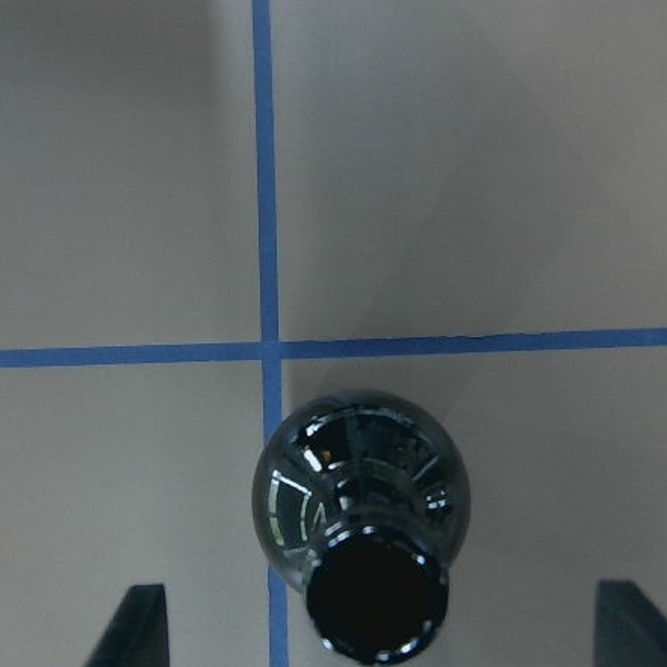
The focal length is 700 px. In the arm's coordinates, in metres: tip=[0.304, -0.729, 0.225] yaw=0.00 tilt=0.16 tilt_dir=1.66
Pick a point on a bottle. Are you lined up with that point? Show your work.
Bottle: at (322, 534)
Spot straight below the gripper: (375, 598)
Offset right in the picture ≈ -0.012 m
Offset up in the picture ≈ 0.018 m
Picture right, in the arm's axes = (cos(yaw), sin(yaw)) = (cos(0.00), sin(0.00)) = (1.000, 0.000)
Picture up, in the arm's axes = (-sin(yaw), cos(yaw)) = (0.000, 1.000)
Move = offset right × picture right + offset up × picture up = -0.012 × (1.000, 0.000) + 0.018 × (0.000, 1.000) = (-0.012, 0.018) m
Goal = tip + move = (0.304, -0.729) + (-0.012, 0.018) = (0.292, -0.711) m
Length of the move = √((-0.012)² + 0.018²) = 0.022 m
Lined up (within 0.02 m)? 0.022 ≥ 0.02, so no
